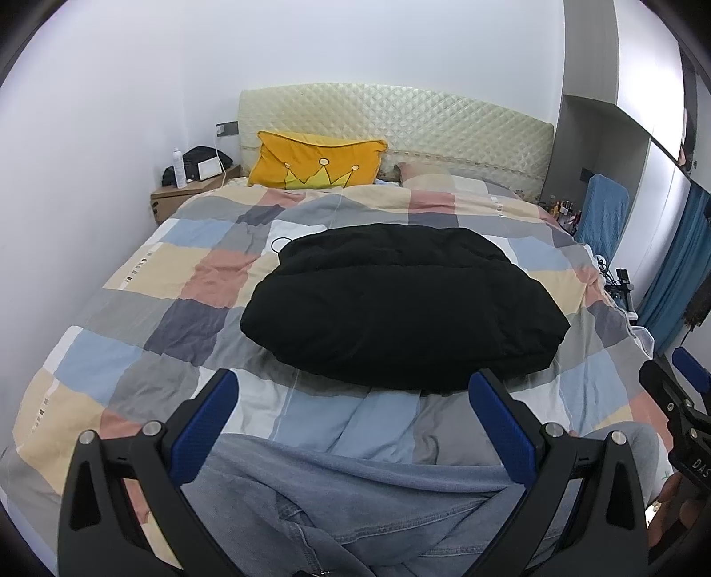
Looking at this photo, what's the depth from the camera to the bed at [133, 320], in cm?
Maybe 48.3 cm.
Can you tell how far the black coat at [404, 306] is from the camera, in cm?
Estimated at 36.8 cm.
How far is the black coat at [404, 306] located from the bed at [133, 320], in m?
That's roughly 0.596 m.
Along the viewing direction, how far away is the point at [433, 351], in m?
The point at [433, 351] sits about 0.351 m away.
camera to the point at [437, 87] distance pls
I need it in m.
Around 1.061 m.
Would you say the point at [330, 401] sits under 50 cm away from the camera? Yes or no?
yes
